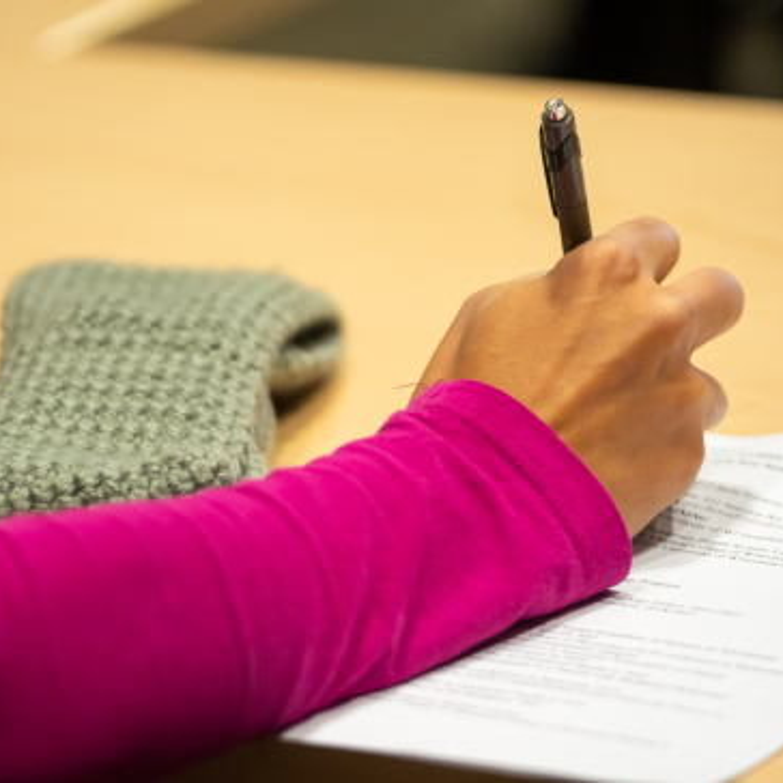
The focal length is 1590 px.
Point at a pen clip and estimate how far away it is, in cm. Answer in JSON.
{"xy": [547, 175], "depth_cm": 56.7}
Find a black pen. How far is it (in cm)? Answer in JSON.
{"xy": [564, 173], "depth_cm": 55.9}
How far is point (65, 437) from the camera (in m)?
0.58
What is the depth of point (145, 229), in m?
0.82
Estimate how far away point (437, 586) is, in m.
0.51
